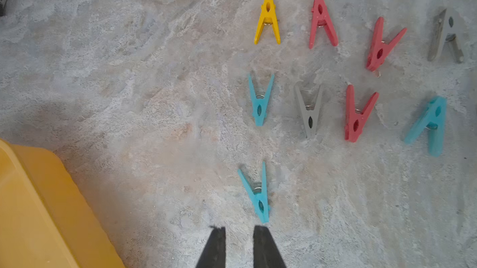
Input: Are both of these false from the camera's view: 'the grey peg at pixel 451,26 is right of the gripper' and 'the gripper is left of the grey peg at pixel 451,26'?
A. no
B. yes
Output: A
Input: To centre the yellow storage box at pixel 15,232 by extending the frame, which side should I extend, left or right?
A. left
B. right
Output: A
